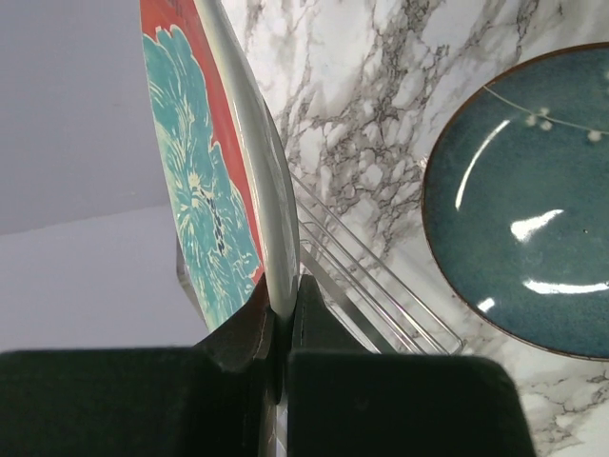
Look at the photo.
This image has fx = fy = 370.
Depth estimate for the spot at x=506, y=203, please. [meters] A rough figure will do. It's about 0.30 m away.
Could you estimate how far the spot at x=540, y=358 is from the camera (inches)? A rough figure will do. The depth is 12 in.
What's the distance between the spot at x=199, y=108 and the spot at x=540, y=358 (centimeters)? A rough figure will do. Around 33 cm, point to point.
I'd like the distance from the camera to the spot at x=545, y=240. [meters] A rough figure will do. 0.28 m or so.
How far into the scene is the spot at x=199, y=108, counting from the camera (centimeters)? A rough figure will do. Its depth is about 19 cm.
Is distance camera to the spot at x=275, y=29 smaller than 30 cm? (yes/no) no
